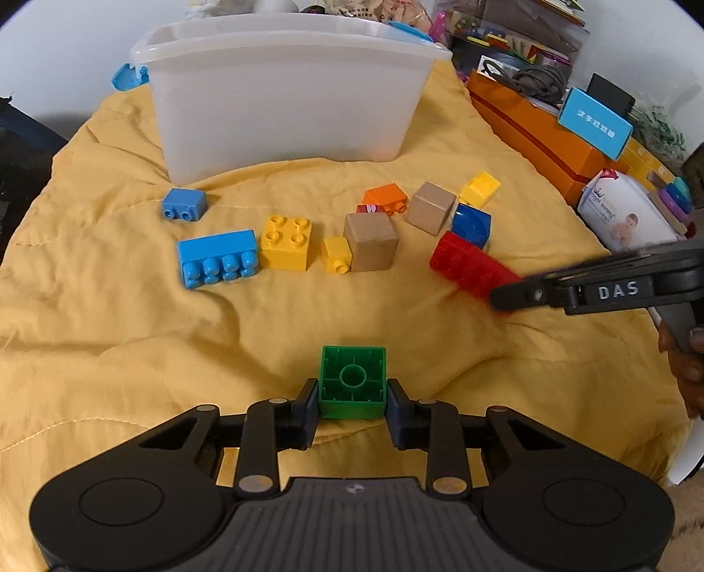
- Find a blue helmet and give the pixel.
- I can't tell, because I don't see any blue helmet.
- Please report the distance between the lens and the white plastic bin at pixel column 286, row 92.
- Estimated at 20.2 cm.
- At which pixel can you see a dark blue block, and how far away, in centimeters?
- column 472, row 223, 23.7 cm
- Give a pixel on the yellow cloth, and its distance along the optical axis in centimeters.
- column 131, row 330, 15.0 cm
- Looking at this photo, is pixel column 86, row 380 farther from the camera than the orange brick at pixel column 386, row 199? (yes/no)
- No
